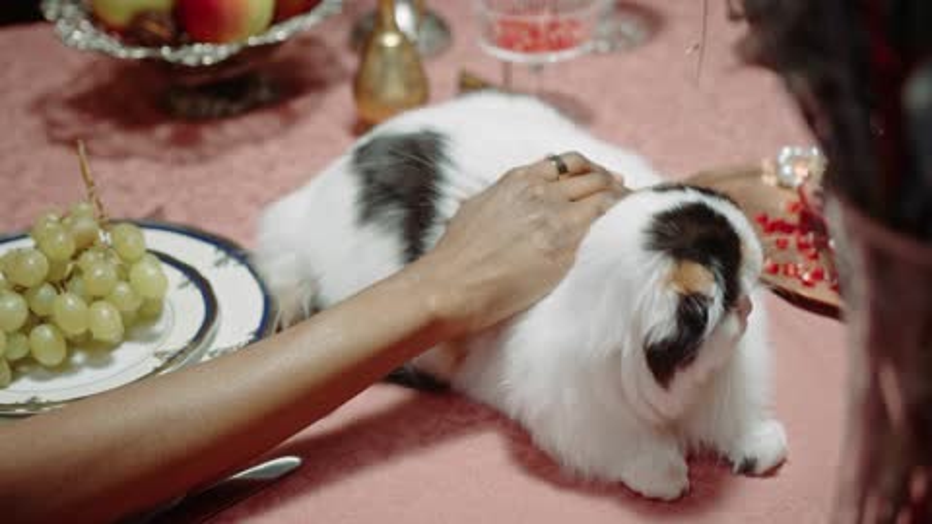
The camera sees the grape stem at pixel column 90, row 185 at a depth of 128.6 cm.
